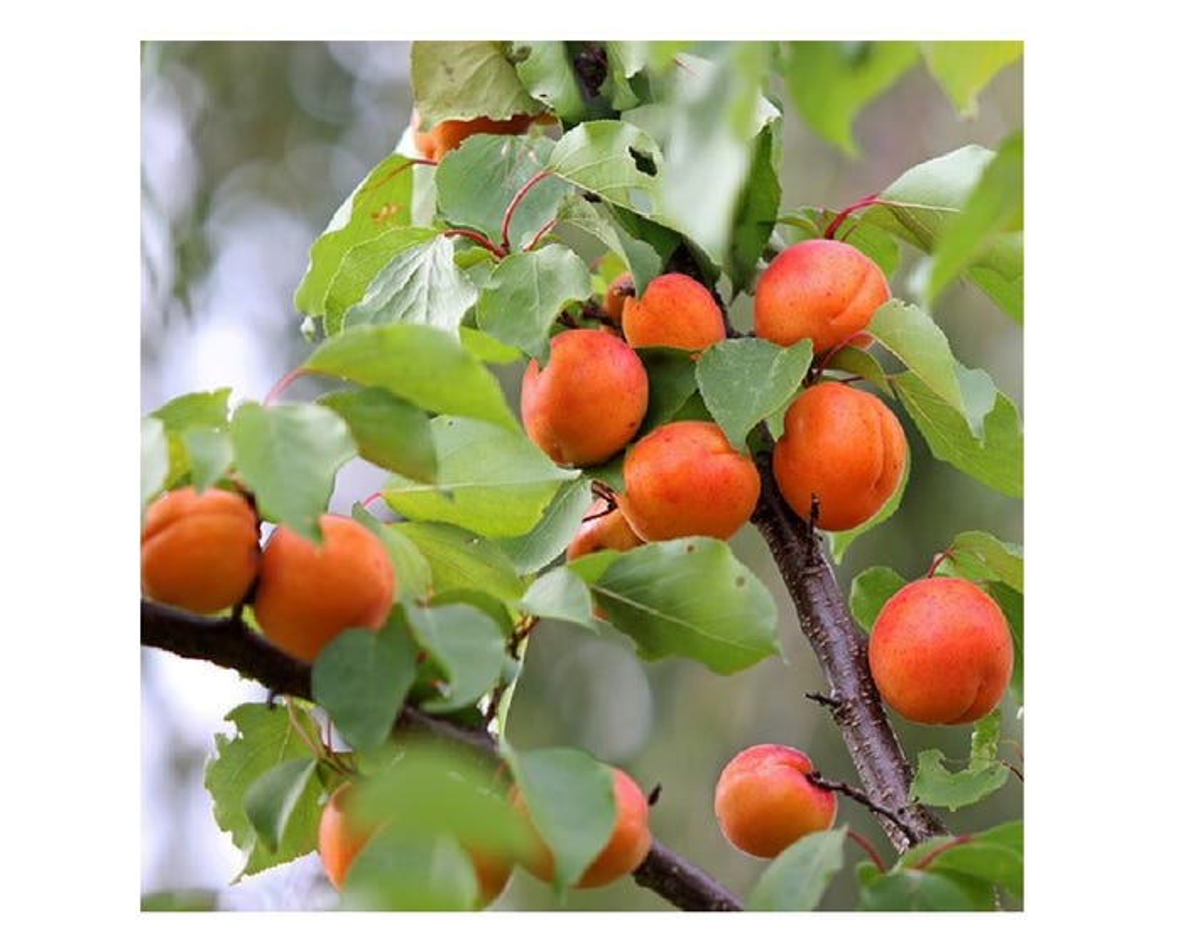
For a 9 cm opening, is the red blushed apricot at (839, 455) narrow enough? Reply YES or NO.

YES

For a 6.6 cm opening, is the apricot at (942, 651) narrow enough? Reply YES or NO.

YES

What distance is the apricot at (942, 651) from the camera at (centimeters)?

81.7 cm

